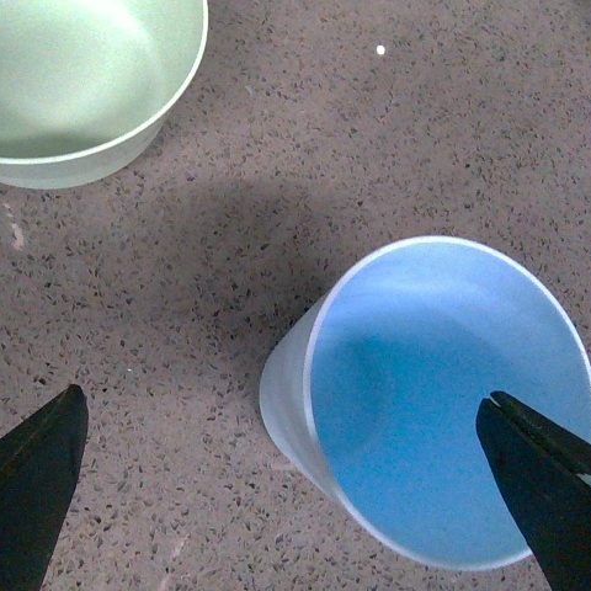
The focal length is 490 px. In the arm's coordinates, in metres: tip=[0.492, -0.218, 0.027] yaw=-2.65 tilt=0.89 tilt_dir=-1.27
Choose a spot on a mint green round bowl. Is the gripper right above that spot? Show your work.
Mint green round bowl: at (47, 92)
Where the gripper would land: (200, 436)
Gap right in the image ≈ -0.070 m
Gap up in the image ≈ 0.129 m
Image right, in the arm's axes = (cos(yaw), sin(yaw)) = (cos(-2.65), sin(-2.65)) = (-0.882, -0.472)
Image up, in the arm's axes = (-sin(yaw), cos(yaw)) = (0.472, -0.882)
Move = gap right × image right + gap up × image up = -0.070 × (-0.882, -0.472) + 0.129 × (0.472, -0.882) = (0.123, -0.081) m
Goal = tip + move = (0.492, -0.218) + (0.123, -0.081) = (0.615, -0.299) m
Length of the move = √(0.123² + (-0.081)²) = 0.147 m
Lined up (within 0.02 m)? 0.147 ≥ 0.02, so no
